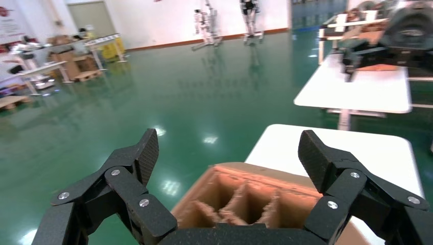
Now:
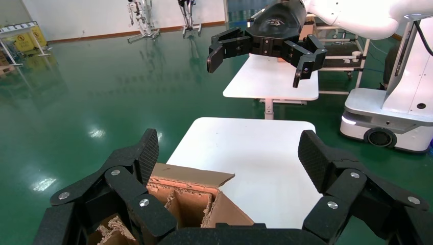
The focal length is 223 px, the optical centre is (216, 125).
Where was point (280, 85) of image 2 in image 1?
[360, 95]
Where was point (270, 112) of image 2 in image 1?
[346, 123]
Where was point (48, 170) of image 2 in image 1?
hidden
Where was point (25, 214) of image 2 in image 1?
hidden
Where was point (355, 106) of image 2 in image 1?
out of view
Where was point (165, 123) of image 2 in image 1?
[226, 128]
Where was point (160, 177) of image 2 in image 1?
[262, 176]
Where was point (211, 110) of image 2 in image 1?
[272, 118]
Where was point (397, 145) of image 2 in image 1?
out of view
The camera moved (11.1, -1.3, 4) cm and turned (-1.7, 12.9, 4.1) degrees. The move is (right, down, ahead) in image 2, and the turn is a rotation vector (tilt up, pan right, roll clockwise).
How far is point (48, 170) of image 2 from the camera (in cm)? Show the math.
Same point in image 1: hidden, so can't triangulate
Depth by eye ≈ 206.4 cm
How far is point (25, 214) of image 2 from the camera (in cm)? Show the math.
Same point in image 1: hidden, so can't triangulate
Depth by eye ≈ 167.8 cm
